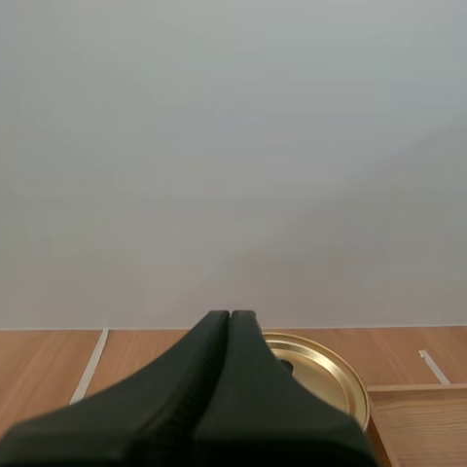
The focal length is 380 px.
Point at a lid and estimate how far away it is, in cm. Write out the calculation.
Position in the image: (316, 367)
Edges: (266, 333), (368, 404)
Size in pixels = √((368 − 266)² + (404 − 333)²) = 124 px
Real size ≈ 13.2 cm
Distance from the camera = focal length × real size / size in pixels = 380 × 13.2 / 124 = 40.5 cm
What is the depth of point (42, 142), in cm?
44.0
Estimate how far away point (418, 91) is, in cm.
46.8
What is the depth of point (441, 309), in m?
0.596
